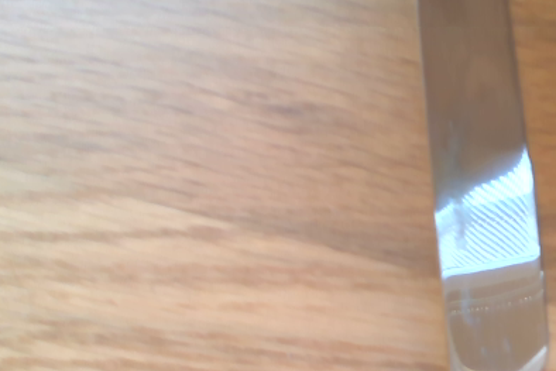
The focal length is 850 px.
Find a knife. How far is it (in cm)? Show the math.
Location: (488, 253)
Opposite edges: (444, 311), (543, 304)
Size in the image = √((543 - 444)² + (311 - 304)²) = 99 px
Physical size ≈ 1.7 cm
Depth = focal length × physical size / size in the image = 850 × 1.7 / 99 = 14.6 cm
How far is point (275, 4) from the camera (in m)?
0.144
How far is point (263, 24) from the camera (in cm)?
14.4
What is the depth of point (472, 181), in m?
0.144
